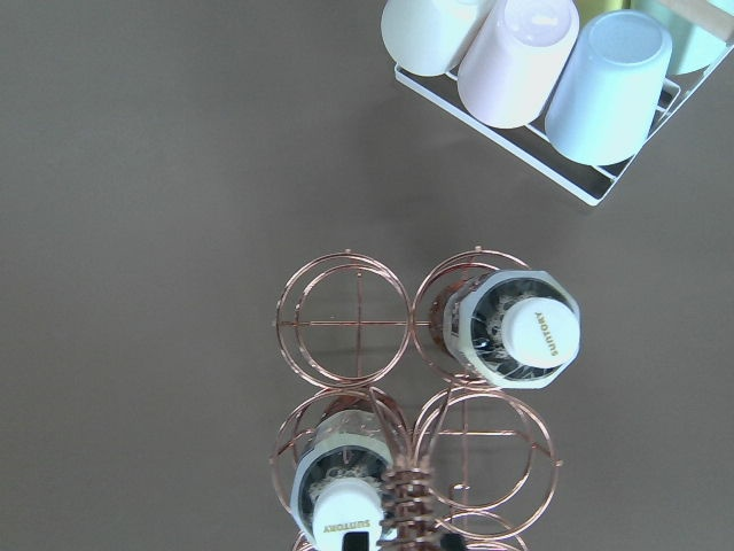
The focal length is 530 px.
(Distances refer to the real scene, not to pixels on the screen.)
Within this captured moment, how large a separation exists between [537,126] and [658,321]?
0.20 metres

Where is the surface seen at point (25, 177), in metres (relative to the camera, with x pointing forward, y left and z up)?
(0.543, 0.349, 0.104)

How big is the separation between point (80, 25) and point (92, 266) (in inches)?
10.51

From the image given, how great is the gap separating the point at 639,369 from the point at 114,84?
575 millimetres

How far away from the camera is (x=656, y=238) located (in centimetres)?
46.9

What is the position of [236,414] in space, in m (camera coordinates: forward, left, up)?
(0.480, 0.117, -0.123)

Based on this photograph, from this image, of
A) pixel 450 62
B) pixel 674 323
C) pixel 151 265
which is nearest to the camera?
pixel 450 62

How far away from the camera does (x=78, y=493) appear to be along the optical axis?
1.580 feet

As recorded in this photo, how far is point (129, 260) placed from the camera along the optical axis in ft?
1.69

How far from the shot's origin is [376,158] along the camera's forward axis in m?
0.51

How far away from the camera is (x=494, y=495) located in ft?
1.46

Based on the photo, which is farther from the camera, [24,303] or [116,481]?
[24,303]

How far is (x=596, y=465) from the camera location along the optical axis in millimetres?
442

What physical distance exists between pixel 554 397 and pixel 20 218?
540 millimetres

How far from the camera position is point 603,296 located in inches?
18.30

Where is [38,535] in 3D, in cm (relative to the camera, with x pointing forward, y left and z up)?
(47.8, 29.7, -23.2)

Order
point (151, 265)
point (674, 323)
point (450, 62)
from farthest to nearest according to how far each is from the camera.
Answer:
1. point (151, 265)
2. point (674, 323)
3. point (450, 62)

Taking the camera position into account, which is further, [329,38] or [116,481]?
[329,38]

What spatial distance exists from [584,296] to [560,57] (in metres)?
0.21

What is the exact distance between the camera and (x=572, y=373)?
457 mm

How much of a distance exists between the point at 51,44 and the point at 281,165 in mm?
297

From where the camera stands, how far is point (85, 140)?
544mm

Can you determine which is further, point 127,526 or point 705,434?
point 127,526
